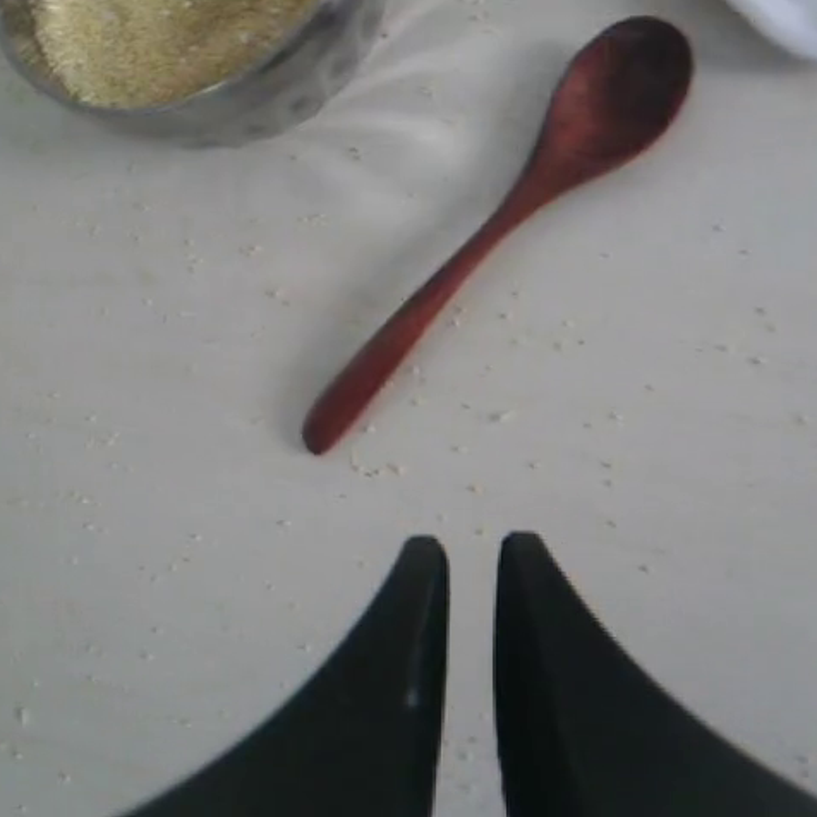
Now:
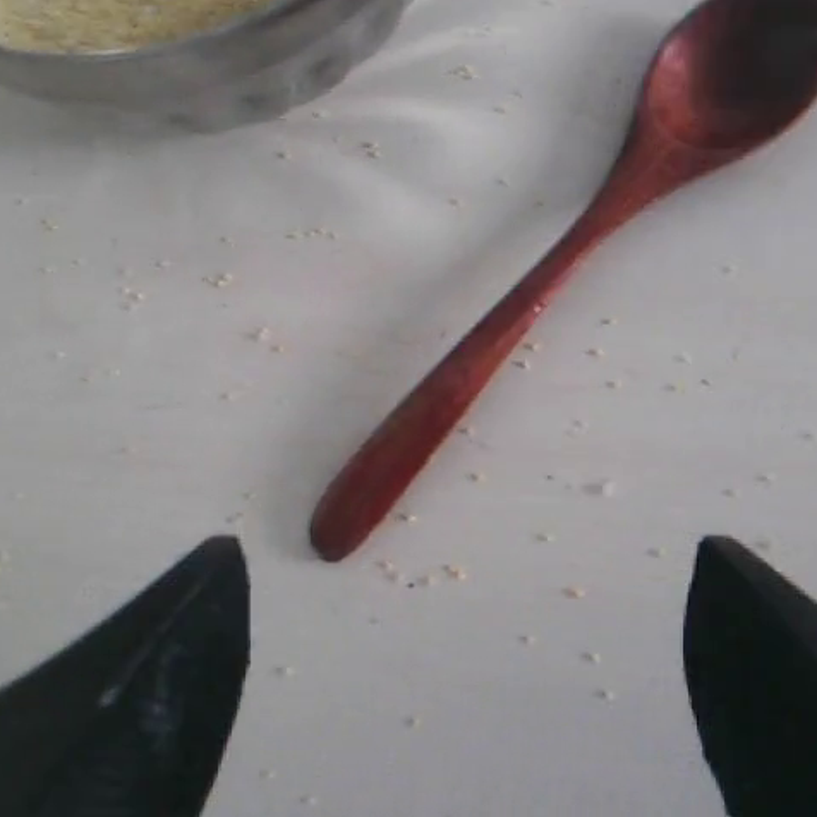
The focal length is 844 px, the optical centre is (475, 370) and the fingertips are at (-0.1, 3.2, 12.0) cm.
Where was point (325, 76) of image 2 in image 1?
[301, 111]
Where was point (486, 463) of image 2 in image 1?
[424, 393]
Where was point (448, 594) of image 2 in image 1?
[391, 483]
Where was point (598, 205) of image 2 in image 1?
[508, 202]
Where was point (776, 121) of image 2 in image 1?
[643, 138]
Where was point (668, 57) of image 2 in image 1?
[571, 81]
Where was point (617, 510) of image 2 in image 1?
[509, 433]
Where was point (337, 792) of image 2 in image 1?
[311, 602]
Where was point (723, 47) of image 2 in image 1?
[610, 75]
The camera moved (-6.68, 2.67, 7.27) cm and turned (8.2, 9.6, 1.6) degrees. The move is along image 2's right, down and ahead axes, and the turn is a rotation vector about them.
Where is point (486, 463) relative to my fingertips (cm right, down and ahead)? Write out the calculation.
Match in image 1: (424, 393)
Lens distortion: small
With the camera's turn undone = (424, 393) rotated by (-8.2, -9.6, -1.6) degrees = (280, 521)
Shift in x = 280 − 486 = -206 px
Pixels from centre = 280 − 475 = -195 px
Depth = (focal length × move right − pixels from centre × move ahead) / shift = (844 × (-6.68) − (-195) × 7.27) / (-206) = (-5637.92 − (-1417.65)) / (-206) = -4220.27 / (-206) = 20.5 cm
Right of the camera = (x − centre x) × depth / focal length = (486 − 475) × 20.5 / 844 = 0.3 cm
Down from the camera = (y − centre y) × depth / focal length = (463 − 370) × 20.5 / 844 = 2.3 cm
Offset = (right, down, depth) − fingertips = (0.3, 2.3, 20.5) − (-0.1, 3.2, 12.0) = (0.4, -0.9, 8.5) cm
Between the fingers? no
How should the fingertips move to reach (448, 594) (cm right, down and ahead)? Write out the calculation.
Match in image 1: (391, 483)
Lens distortion: small
With the camera's turn undone = (391, 483) rotated by (-8.2, -9.6, -1.6) degrees = (244, 620)
Shift in x = 244 − 448 = -204 px
Pixels from centre = 244 − 475 = -231 px
Depth = (focal length × move right − pixels from centre × move ahead) / shift = (844 × (-6.68) − (-231) × 7.27) / (-204) = (-5637.92 − (-1679.37)) / (-204) = -3958.55 / (-204) = 19.4 cm
Right of the camera = (x − centre x) × depth / focal length = (448 − 475) × 19.4 / 844 = -0.6 cm
Down from the camera = (y − centre y) × depth / focal length = (594 − 370) × 19.4 / 844 = 5.1 cm
Offset = (right, down, depth) − fingertips = (-0.6, 5.1, 19.4) − (-0.1, 3.2, 12.0) = (-0.5, 1.9, 7.4) cm
Between the fingers? no
